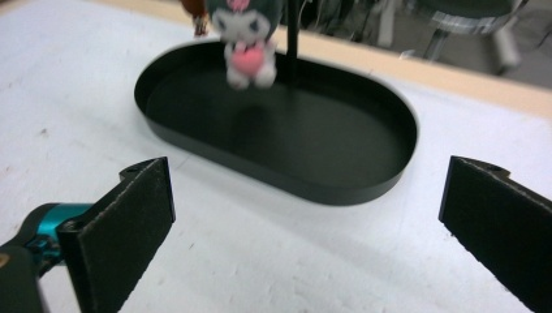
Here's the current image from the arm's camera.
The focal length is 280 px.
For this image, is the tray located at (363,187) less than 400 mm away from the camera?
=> Yep.
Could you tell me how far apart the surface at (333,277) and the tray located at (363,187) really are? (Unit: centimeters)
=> 7.1 cm.
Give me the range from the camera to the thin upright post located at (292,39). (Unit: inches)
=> 11.9 in.
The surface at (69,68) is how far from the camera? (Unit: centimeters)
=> 37.3 cm.
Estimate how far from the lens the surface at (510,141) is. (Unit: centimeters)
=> 28.3 cm.
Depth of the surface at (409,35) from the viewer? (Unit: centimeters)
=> 156.0 cm.
